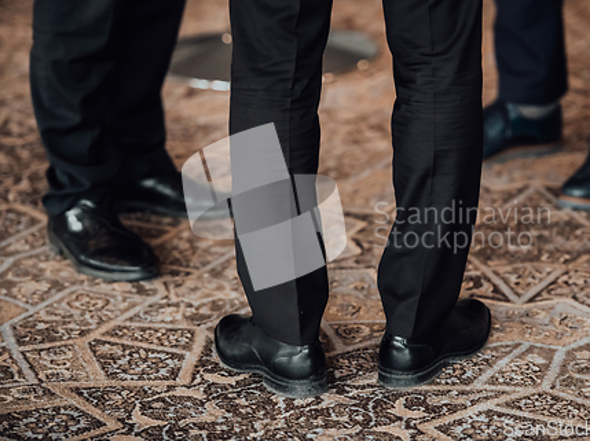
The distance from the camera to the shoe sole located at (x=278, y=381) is 225 centimeters.
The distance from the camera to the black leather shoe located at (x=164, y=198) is 300 centimeters.
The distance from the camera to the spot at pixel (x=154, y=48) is 288 centimeters.
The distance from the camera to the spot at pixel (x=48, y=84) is 265 centimeters.
